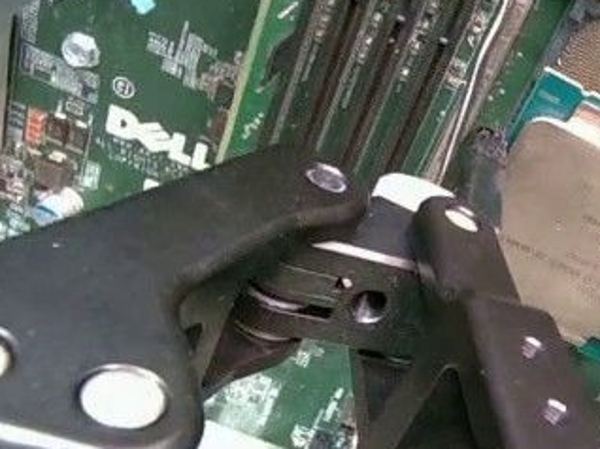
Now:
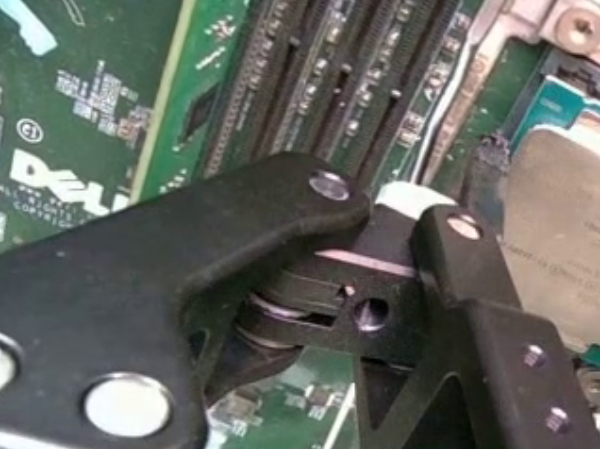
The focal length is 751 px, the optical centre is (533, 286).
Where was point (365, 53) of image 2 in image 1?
[416, 5]
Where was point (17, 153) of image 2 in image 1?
[112, 108]
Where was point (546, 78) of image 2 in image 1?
[574, 21]
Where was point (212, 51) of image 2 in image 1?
[289, 4]
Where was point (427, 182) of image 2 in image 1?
[469, 124]
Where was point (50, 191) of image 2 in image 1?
[139, 142]
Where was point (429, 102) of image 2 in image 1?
[471, 49]
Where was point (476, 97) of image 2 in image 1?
[513, 42]
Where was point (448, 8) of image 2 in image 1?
out of view
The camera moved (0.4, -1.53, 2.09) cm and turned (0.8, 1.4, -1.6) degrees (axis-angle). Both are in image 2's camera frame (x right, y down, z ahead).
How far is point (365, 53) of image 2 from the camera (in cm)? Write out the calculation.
In image 1: (416, 5)
Lens distortion: small
With the camera's turn undone = (416, 5) rotated by (-0.8, -1.4, 1.6) degrees = (406, 12)
Shift in x = 406 - 365 = 41 px
Pixels from centre = 406 - 533 = -127 px
Depth = (focal length * move right - pixels from centre * move ahead) / shift = (751 * 0.4 - (-127) * 2.09) / 41 = (300.4 - (-265.43)) / 41 = 565.83 / 41 = 13.8 cm
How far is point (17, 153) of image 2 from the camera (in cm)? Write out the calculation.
In image 1: (112, 108)
Lens distortion: too large to triangulate
Depth: about 15.6 cm
